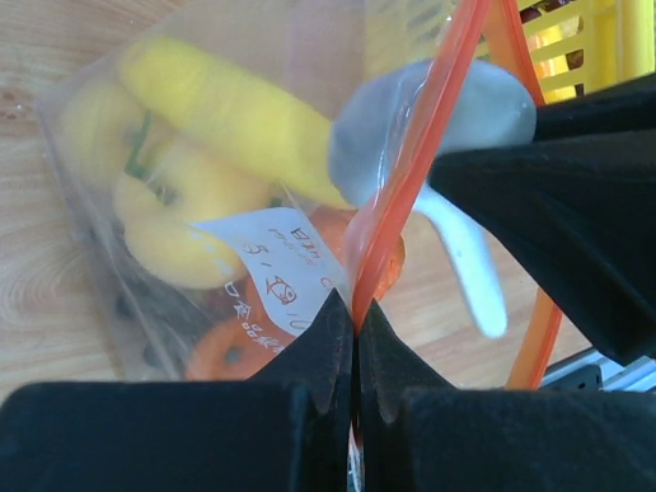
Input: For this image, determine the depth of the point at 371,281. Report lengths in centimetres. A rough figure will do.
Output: 12 centimetres
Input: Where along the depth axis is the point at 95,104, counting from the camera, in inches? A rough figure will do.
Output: 12 inches
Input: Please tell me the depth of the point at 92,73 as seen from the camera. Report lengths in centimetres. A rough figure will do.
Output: 30 centimetres
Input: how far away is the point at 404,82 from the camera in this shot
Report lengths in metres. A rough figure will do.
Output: 0.13 metres
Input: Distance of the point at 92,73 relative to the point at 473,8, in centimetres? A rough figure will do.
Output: 25 centimetres
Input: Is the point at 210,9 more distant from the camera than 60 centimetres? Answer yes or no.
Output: no
